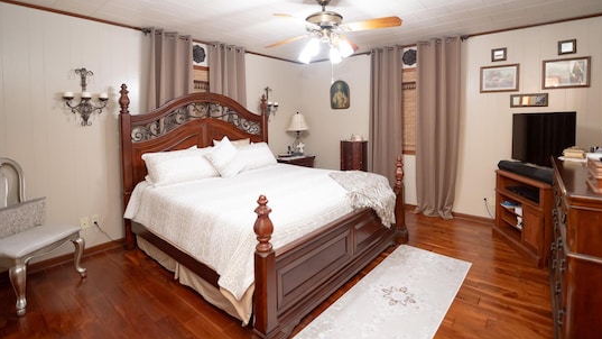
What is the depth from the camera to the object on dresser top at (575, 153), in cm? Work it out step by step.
Edge pixels: (562, 152), (586, 153)
Actual size across the line of sight ≈ 21.7 cm
Size in pixels = √((586 − 562)² + (153 − 152)²) = 24 px
Focal length ≈ 290 px
Distance from the camera = focal length × actual size ÷ size in pixels = 290 × 21.7 ÷ 24 = 262.2 cm
